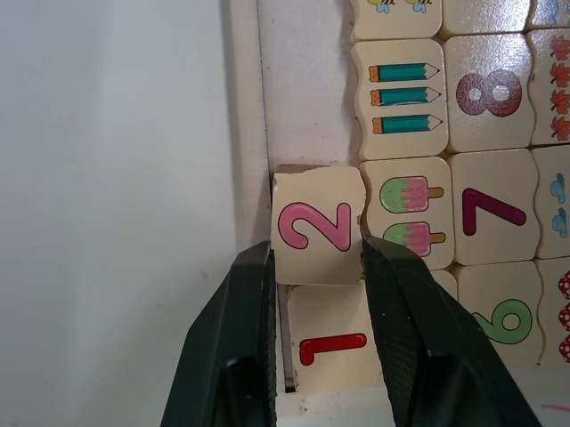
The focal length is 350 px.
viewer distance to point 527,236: 4.4 in
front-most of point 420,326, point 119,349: Point 420,326
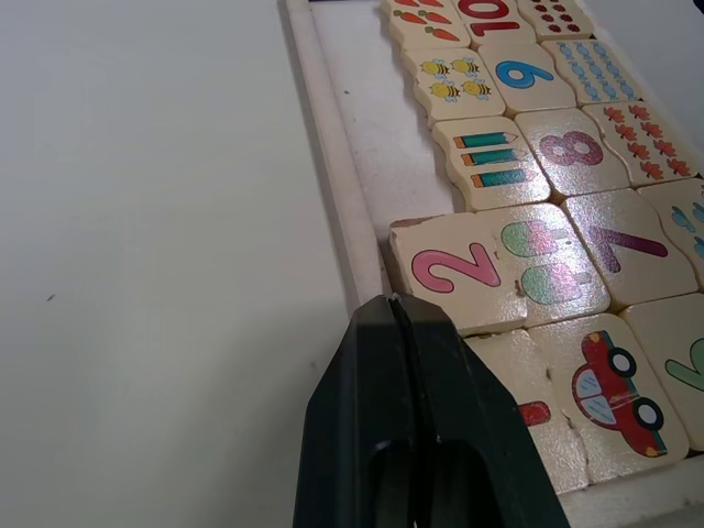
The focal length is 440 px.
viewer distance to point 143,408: 3.8 in
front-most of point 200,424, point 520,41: Point 200,424
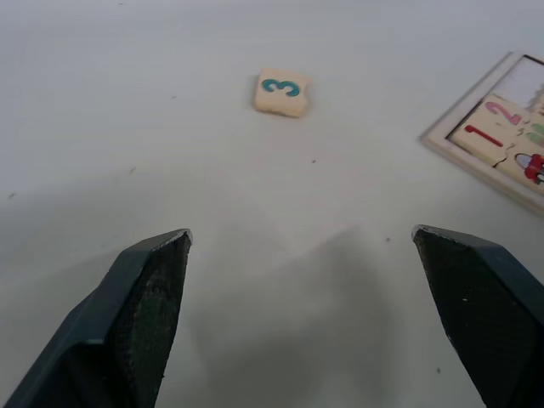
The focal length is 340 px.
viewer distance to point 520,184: 6.4 in
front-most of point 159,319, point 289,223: Point 159,319
